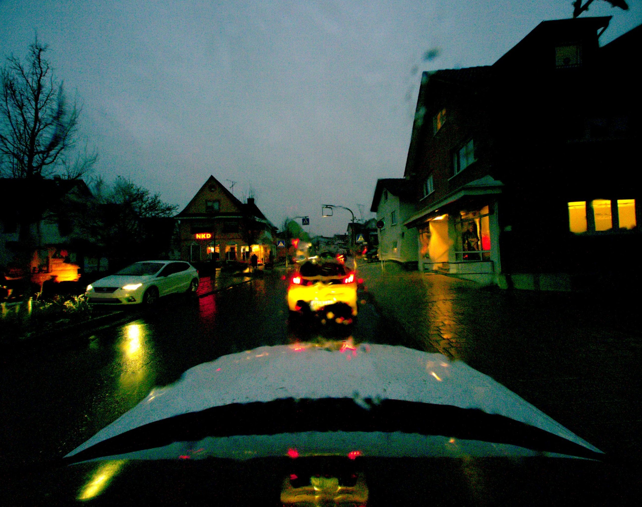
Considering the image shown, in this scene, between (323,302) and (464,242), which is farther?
(464,242)

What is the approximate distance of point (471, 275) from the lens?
1010 centimetres

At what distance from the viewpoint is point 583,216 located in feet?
27.1

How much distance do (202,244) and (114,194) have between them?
20.6m

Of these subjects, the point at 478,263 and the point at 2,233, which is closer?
the point at 478,263

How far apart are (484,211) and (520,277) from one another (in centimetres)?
258

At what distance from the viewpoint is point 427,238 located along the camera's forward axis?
50.4ft

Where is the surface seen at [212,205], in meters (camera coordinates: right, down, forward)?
(-16.14, -6.58, 34.45)

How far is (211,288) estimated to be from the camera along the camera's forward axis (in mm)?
11789

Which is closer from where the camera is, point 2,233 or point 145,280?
point 145,280

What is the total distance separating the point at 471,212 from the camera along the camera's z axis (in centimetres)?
1130

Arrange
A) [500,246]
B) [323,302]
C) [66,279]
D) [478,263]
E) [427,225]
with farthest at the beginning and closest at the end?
[427,225] → [66,279] → [478,263] → [500,246] → [323,302]

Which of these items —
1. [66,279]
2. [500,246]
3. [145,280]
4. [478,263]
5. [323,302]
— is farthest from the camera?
[66,279]

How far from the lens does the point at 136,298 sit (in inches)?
291

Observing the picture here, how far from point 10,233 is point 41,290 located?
24372mm

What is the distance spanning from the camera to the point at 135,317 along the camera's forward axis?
6.64 meters

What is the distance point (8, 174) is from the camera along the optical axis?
4716 millimetres

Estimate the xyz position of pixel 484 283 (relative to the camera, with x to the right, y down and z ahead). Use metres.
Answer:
(5.95, 1.15, 8.99)

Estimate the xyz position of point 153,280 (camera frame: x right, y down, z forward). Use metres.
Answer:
(-5.76, 0.92, 8.02)

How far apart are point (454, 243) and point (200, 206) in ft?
110

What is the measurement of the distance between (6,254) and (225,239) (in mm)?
20282

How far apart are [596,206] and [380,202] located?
20457 millimetres

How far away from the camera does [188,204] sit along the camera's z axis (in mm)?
34017
